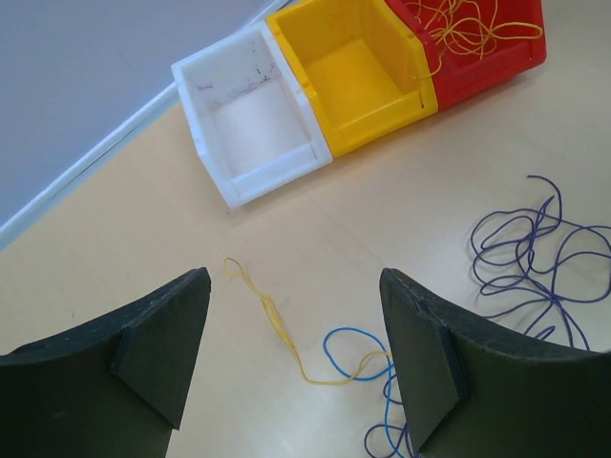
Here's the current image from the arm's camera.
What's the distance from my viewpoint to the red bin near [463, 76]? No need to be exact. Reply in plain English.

Its depth is about 37 centimeters.

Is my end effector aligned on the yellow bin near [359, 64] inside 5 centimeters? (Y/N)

N

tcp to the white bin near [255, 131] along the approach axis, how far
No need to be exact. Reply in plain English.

31 centimeters more.

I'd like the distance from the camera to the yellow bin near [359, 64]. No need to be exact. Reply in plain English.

The camera is 46 centimeters from the yellow bin near [359, 64].

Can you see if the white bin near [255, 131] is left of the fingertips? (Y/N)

Y

